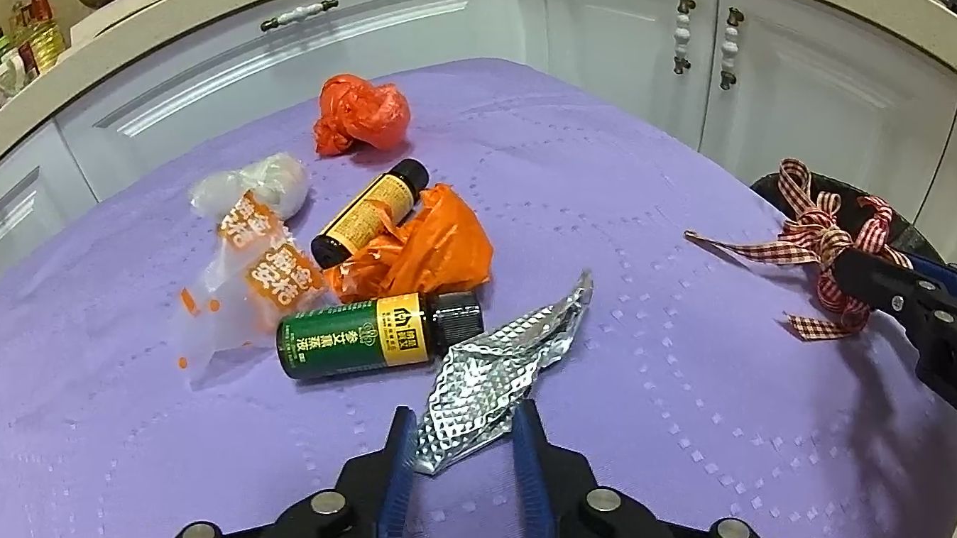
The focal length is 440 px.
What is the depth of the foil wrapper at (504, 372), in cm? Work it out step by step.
True size ≈ 2.5 cm
Edges: (462, 342), (529, 391)
Size in the image = √((529 − 462)² + (391 − 342)²) = 83 px
Distance = focal length × true size / size in the image = 440 × 2.5 / 83 = 13.3 cm
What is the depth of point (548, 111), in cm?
28.0
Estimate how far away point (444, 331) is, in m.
0.141
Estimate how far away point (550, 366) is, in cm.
14.5
